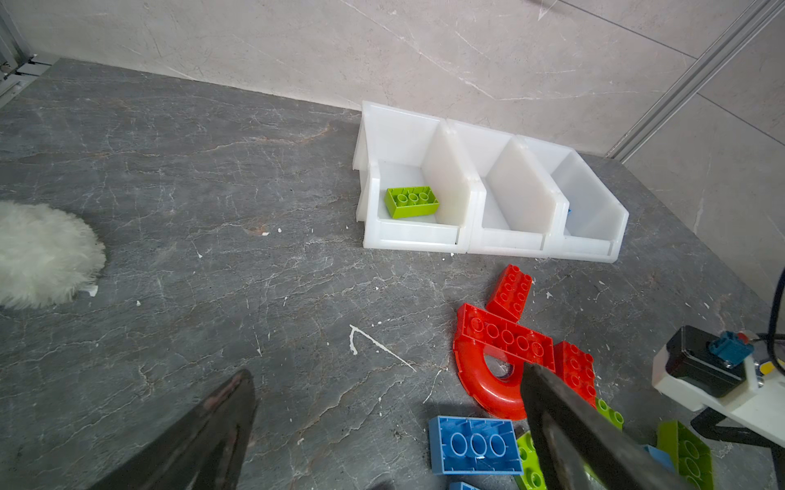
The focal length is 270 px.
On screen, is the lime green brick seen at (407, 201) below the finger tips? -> no
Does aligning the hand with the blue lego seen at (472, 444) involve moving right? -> yes
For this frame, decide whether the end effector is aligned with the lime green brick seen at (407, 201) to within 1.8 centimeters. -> no
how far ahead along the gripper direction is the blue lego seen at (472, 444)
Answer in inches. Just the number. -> 2
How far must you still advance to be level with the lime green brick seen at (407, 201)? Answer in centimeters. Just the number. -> 26
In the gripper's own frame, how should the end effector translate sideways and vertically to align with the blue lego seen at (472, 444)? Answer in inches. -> 2 right, then 6 down
